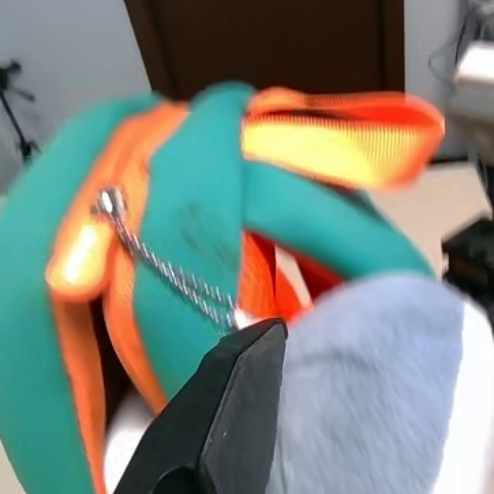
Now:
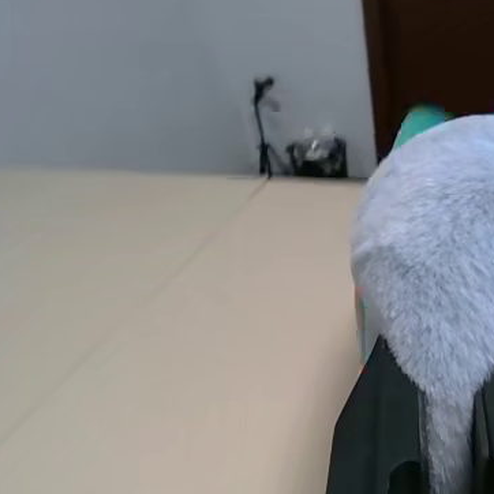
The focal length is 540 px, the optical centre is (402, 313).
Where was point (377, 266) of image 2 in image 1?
moved
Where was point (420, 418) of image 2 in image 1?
on the gripper
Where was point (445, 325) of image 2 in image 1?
moved
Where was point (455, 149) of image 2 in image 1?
moved
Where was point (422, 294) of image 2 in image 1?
moved
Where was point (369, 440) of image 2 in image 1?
on the gripper
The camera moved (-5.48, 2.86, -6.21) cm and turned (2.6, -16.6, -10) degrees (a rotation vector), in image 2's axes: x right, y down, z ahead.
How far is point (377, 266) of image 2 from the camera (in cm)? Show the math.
In image 1: it moved, so can't triangulate
Depth ≈ 12.4 cm
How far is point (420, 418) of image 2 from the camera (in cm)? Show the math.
In image 1: it moves with the camera, so can't triangulate
Depth ≈ 10.5 cm
